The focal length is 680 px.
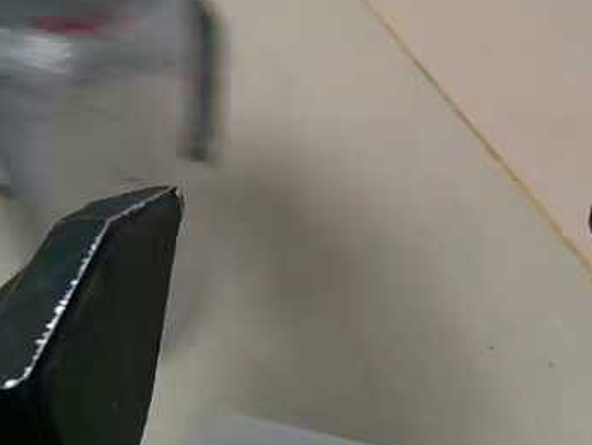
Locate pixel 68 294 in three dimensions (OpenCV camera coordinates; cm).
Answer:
(-2.2, 0.7, 6.8)

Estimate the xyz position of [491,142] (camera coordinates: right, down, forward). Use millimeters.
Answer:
(122, -50, 418)

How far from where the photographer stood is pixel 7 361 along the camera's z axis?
6.2cm

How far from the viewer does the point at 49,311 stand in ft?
0.217

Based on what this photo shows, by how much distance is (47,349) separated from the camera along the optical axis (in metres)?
0.063

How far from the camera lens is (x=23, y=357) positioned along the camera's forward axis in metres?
0.062

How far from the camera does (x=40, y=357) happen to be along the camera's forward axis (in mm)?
62

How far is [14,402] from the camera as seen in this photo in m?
0.061

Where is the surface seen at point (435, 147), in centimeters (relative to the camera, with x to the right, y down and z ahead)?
(8.5, -4.6, 40.8)

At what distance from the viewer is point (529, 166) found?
0.405 meters

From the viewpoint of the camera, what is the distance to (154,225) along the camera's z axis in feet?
0.298

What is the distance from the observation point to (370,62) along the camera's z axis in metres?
0.469
